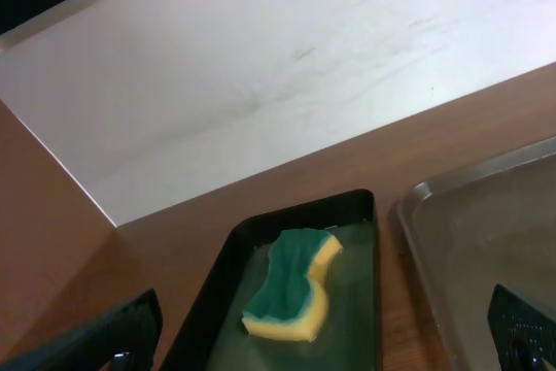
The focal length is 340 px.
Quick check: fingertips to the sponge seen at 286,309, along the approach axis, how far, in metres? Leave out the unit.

0.150

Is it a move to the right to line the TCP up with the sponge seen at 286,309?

No

